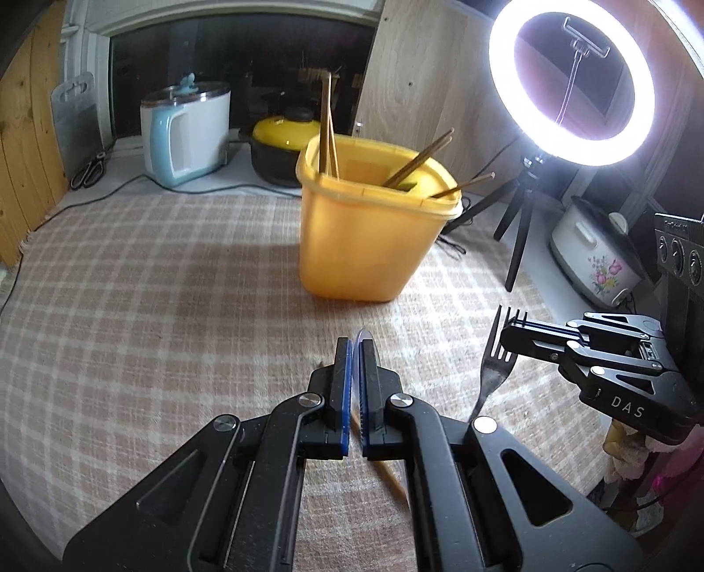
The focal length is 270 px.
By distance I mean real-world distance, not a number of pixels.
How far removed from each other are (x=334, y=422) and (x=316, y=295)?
21.9 cm

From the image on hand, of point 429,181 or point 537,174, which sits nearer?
point 429,181

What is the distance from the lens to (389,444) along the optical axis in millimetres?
65

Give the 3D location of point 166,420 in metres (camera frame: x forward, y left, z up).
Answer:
(0.161, 0.154, -0.117)

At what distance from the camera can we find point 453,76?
1.322 ft

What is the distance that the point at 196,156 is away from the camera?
1.162ft

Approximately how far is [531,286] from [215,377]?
47.8 centimetres

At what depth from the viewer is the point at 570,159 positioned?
0.823 feet

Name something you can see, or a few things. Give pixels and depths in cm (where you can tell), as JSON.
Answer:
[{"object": "metal fork", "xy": [494, 361], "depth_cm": 15.6}, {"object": "rice cooker", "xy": [594, 259]}, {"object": "ring light", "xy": [572, 83]}, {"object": "yellow pot", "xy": [281, 145], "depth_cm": 35.8}, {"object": "blue-white kettle", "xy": [185, 132], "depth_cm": 30.9}, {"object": "yellow tub", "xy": [365, 229], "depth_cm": 21.0}]

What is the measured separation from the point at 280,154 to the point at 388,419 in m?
0.385

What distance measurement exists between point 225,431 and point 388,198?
6.78 inches

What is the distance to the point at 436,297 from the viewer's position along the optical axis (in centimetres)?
33.0

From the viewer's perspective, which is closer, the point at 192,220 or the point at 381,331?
the point at 381,331

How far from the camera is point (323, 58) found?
42.9cm

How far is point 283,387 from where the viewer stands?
0.213 metres

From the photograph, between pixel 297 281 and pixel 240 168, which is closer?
pixel 297 281

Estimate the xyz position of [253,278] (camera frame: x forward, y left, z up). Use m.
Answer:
(0.282, 0.108, 0.000)

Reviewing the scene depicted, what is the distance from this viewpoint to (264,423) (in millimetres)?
72
